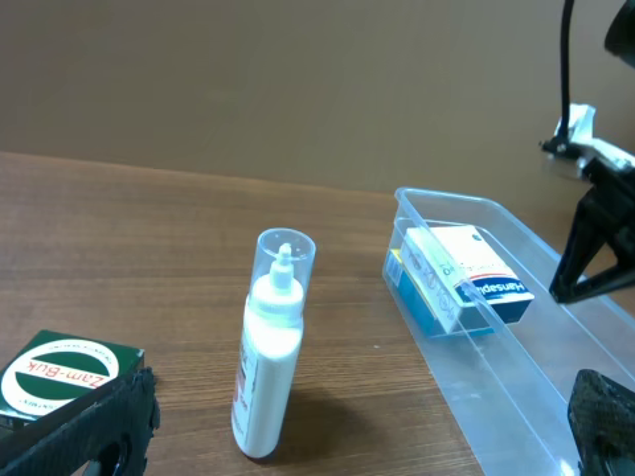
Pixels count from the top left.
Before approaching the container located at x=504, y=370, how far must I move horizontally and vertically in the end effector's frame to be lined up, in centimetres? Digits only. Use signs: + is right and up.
8.8, -12.2

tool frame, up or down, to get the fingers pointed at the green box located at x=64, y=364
down

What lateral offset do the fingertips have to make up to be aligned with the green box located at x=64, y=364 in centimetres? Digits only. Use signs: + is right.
-17.9

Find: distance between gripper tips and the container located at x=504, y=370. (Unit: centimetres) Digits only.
20.3

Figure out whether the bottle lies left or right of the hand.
left

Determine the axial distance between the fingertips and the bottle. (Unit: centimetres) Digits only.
10.3

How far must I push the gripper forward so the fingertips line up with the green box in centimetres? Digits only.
12.3

